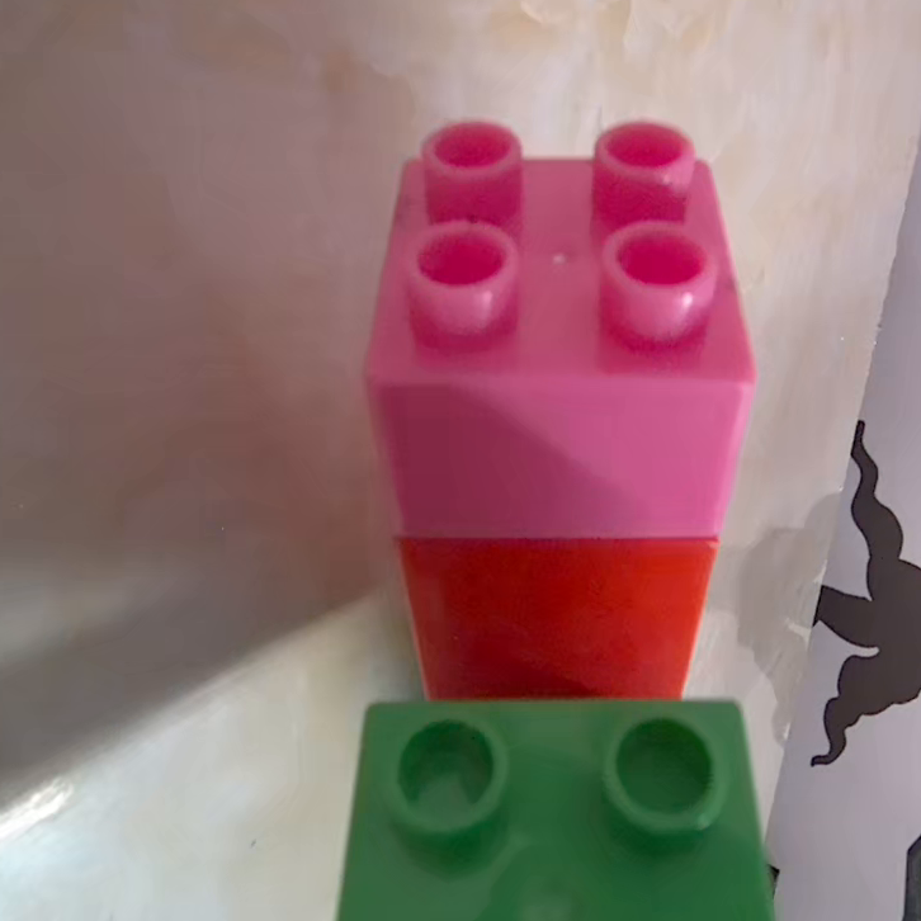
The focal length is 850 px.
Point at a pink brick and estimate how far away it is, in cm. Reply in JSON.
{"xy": [560, 346], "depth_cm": 7.0}
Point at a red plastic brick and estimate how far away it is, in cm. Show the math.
Location: (534, 615)
Edges: (412, 619), (698, 619)
Span in pixels = 698 - 412 = 286 px
Real span ~ 3.0 cm
Depth = focal length * real span / span in pixels = 850 * 3.0 / 286 = 8.9 cm
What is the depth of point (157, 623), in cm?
10.3
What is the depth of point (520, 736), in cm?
7.0
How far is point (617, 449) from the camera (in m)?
0.073
